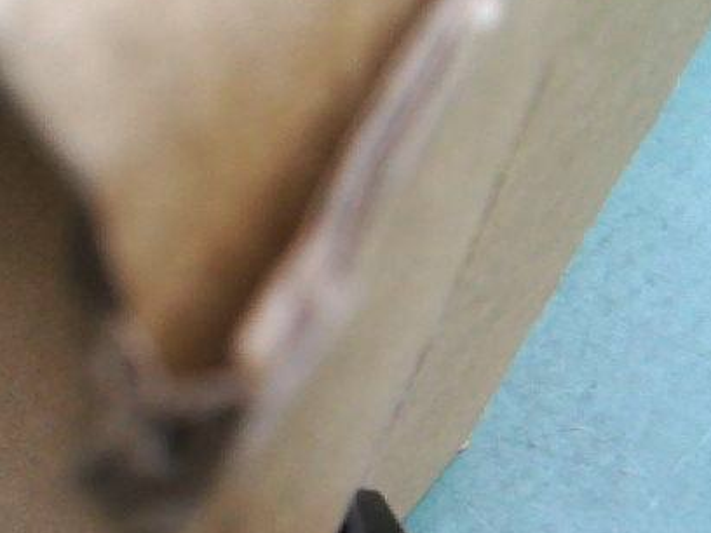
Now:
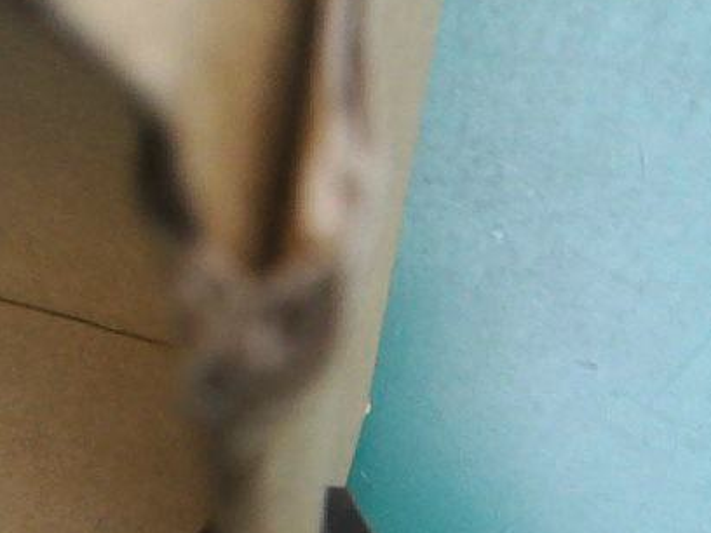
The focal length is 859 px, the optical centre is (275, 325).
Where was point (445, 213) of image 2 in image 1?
[544, 498]
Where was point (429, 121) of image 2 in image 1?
[550, 384]
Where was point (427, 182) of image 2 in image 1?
[531, 453]
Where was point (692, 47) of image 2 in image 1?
out of view
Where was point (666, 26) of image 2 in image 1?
out of view
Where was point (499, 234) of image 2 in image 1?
out of view
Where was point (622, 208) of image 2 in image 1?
out of view
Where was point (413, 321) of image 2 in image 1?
out of view
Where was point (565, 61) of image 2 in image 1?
out of view
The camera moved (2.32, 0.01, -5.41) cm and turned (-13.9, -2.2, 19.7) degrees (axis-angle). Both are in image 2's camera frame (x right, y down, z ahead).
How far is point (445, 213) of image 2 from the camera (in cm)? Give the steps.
Same point in image 1: (544, 498)
Lens distortion: small
Without the rotation = (544, 498) rotated by (13.9, 2.2, -19.7) degrees = (586, 185)
Shift in x = 586 − 445 = 141 px
Pixels from centre = 586 − 275 = 311 px
Depth = (focal length × move right − pixels from centre × move ahead) ÷ shift = (859 × 2.32 − 311 × (-5.41)) ÷ 141 = (1992.88 − (-1682.51)) ÷ 141 = 3675.39 ÷ 141 = 26.1 cm
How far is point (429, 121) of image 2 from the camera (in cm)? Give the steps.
Same point in image 1: (550, 384)
Lens distortion: small
Without the rotation = (550, 384) rotated by (13.9, 2.2, -19.7) degrees = (562, 71)
Shift in x = 562 − 429 = 133 px
Pixels from centre = 562 − 275 = 287 px
Depth = (focal length × move right − pixels from centre × move ahead) ÷ shift = (859 × 2.32 − 287 × (-5.41)) ÷ 133 = (1992.88 − (-1552.67)) ÷ 133 = 3545.55 ÷ 133 = 26.7 cm
